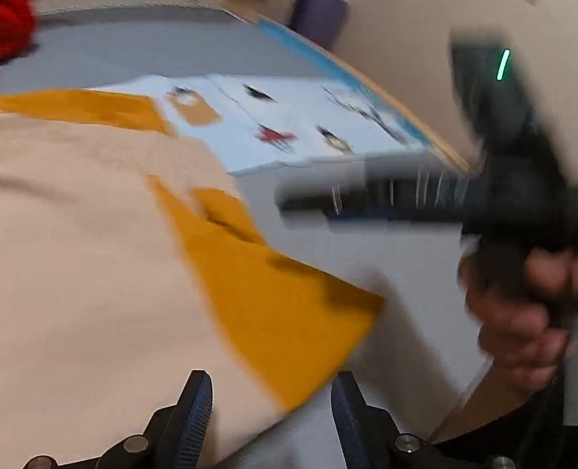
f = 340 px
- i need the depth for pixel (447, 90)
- 1116 mm
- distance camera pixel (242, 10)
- 1233 mm
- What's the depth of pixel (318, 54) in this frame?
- 996 mm
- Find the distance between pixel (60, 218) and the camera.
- 203 mm
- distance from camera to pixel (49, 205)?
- 202 mm
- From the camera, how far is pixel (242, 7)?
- 1250 mm
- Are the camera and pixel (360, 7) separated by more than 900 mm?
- yes
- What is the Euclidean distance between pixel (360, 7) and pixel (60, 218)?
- 1508 mm
